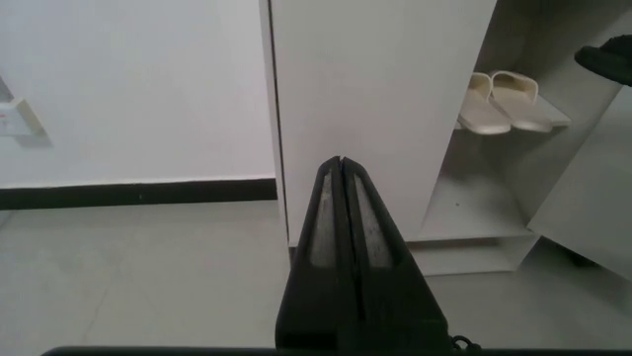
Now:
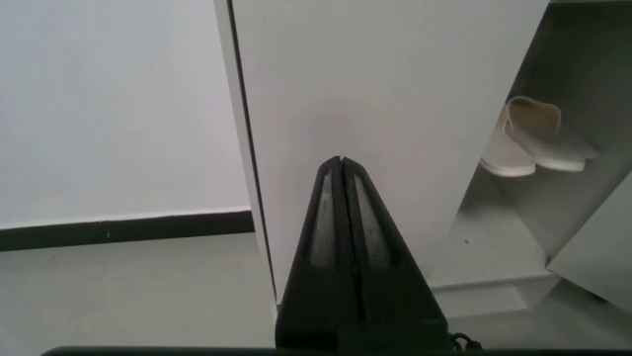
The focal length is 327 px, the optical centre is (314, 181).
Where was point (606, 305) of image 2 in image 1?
[583, 268]
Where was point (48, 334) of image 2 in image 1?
[92, 275]
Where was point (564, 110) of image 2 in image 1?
[542, 87]
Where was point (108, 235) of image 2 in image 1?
[140, 197]
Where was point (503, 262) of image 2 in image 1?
[488, 221]
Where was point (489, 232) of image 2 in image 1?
[477, 197]
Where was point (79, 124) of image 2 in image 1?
[126, 92]
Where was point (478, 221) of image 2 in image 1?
[468, 188]
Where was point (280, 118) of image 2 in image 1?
[304, 67]
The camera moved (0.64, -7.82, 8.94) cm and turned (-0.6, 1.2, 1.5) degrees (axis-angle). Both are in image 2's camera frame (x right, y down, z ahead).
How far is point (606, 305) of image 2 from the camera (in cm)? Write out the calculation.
Same point in image 1: (583, 268)
Lens distortion: small
Corrected for the turn = (583, 268) rotated by (0.6, -1.2, -1.5) degrees = (573, 256)
Parallax in y = 256 - 305 = -49 px
Pixels from centre = 256 - 181 = 75 px
Depth = (focal length * move down - pixels from centre * move ahead) / parallax = (327 * (-7.82) - 75 * 8.94) / (-49) = (-2557.14 - 670.5) / (-49) = -3227.64 / (-49) = 65.9 cm
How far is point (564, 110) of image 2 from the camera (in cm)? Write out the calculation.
Same point in image 1: (542, 87)
Lens distortion: small
Corrected for the turn = (542, 87) rotated by (0.6, -1.2, -1.5) degrees = (530, 79)
Parallax in x = 530 - 564 = -34 px
Pixels from centre = 530 - 314 = 216 px
Depth = (focal length * move right - pixels from centre * move ahead) / parallax = (327 * 0.64 - 216 * 8.94) / (-34) = (209.28 - 1931.04) / (-34) = -1721.76 / (-34) = 50.6 cm
